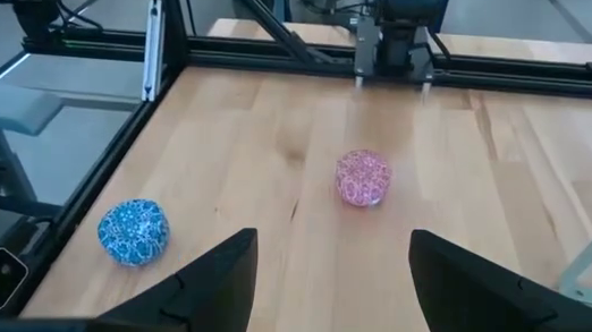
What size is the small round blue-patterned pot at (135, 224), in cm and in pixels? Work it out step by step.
Physical size ≈ 6.6 cm
Edges: (120, 203), (149, 261)
Apparent size = sqrt((149 - 120)^2 + (261 - 203)^2) = 65 px
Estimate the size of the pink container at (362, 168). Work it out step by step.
Physical size ≈ 6.4 cm
Edges: (363, 150), (363, 205)
Apparent size = 205 - 150 = 55 px
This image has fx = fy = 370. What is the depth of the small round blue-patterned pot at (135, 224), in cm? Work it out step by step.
Depth = focal length * physical size / apparent size = 370 * 6.6 / 65 = 37.6 cm
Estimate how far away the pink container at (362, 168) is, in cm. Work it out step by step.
Depth = focal length * physical size / apparent size = 370 * 6.4 / 55 = 43.1 cm
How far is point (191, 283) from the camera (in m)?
0.070
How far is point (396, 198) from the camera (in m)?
0.430
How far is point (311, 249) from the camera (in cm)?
38.2
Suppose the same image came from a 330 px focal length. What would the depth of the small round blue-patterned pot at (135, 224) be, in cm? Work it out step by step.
Depth = focal length * physical size / apparent size = 330 * 6.6 / 65 = 33.5 cm
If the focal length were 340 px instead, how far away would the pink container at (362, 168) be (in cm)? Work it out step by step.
Depth = focal length * physical size / apparent size = 340 * 6.4 / 55 = 39.6 cm
